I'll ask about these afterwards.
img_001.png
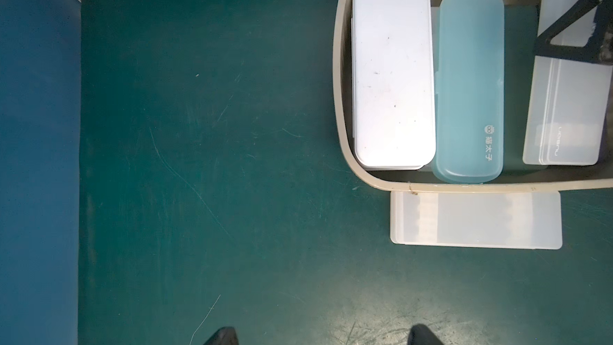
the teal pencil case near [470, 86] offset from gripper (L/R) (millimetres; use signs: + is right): 166
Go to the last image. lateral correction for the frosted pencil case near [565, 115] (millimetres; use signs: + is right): 263
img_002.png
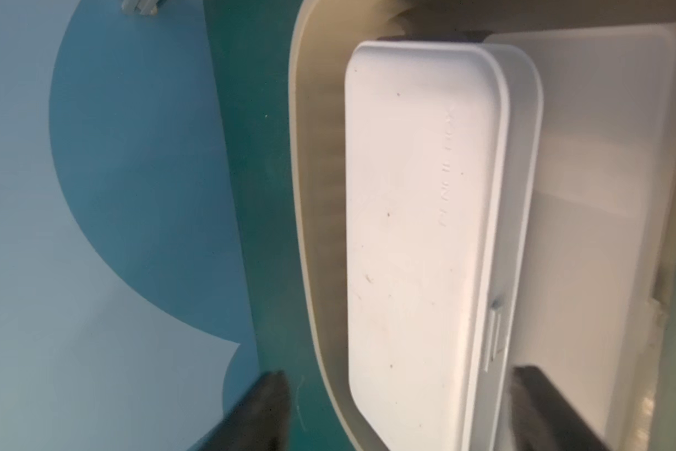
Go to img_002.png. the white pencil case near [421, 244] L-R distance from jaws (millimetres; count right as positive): 9
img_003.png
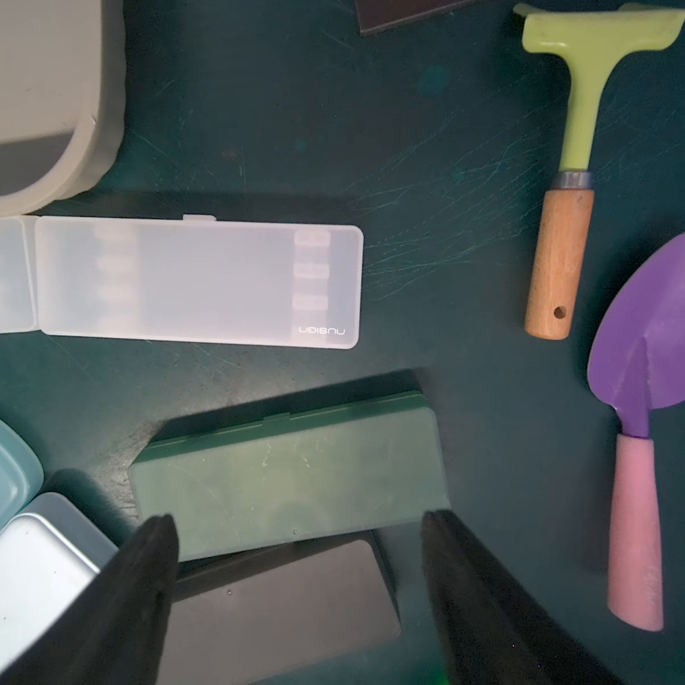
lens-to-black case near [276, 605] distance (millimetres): 254
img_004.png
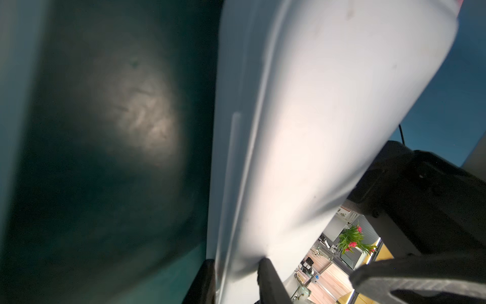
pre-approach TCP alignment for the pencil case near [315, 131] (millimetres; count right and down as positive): [24, -70]
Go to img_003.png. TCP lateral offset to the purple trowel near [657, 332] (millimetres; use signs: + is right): 220
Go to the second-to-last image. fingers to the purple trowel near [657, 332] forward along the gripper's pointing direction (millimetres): 150
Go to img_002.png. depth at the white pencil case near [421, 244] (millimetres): 151
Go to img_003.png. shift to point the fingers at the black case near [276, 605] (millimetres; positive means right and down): [-14, 177]
